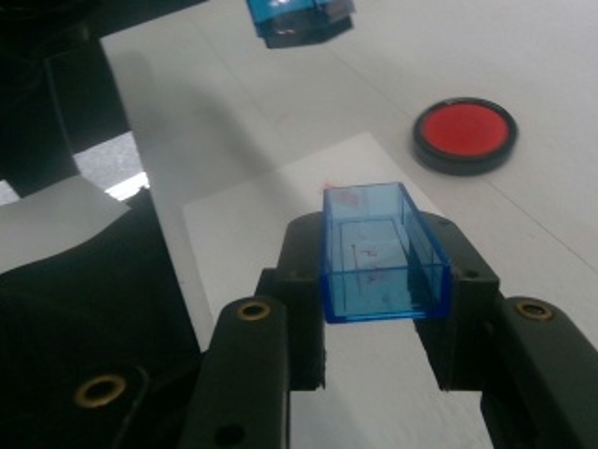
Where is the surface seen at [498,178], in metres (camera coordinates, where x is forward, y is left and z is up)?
(0.249, -0.127, 0.029)

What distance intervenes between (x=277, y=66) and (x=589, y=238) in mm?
299

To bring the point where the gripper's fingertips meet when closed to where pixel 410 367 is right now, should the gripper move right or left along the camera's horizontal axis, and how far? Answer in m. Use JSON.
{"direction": "right", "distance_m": 0.035}

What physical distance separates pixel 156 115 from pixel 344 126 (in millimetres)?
178

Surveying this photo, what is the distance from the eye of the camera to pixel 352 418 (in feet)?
0.60

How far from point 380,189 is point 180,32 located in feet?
1.44

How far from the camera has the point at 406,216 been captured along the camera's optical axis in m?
0.10

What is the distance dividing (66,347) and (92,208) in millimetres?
150

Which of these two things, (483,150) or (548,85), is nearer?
(483,150)

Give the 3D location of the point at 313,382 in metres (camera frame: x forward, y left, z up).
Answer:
(0.078, -0.003, -0.030)

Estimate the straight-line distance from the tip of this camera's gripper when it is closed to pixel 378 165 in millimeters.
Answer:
179

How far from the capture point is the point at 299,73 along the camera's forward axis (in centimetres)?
37.4

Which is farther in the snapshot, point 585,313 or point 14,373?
point 14,373

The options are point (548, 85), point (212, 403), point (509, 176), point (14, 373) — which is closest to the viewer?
point (212, 403)

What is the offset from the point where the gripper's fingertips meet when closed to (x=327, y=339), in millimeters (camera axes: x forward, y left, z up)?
(98, 3, -53)

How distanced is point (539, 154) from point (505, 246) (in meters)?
0.08

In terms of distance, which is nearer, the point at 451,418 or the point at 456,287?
the point at 456,287

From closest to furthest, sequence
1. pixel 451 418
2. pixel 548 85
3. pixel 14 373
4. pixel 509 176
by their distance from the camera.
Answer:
pixel 451 418, pixel 14 373, pixel 509 176, pixel 548 85

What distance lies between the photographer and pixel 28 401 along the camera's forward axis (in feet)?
0.71

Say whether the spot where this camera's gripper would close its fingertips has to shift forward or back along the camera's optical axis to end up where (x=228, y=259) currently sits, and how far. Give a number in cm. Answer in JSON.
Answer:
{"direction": "forward", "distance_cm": 14.6}

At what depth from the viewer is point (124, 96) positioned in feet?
1.34

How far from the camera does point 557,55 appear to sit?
1.034 feet

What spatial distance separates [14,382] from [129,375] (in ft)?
0.70

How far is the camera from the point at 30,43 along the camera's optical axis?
36.6 centimetres

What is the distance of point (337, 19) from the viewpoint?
0.564 ft

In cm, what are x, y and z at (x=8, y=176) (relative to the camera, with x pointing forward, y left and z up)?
(45.1, 30.4, 5.0)

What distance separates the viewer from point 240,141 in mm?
329
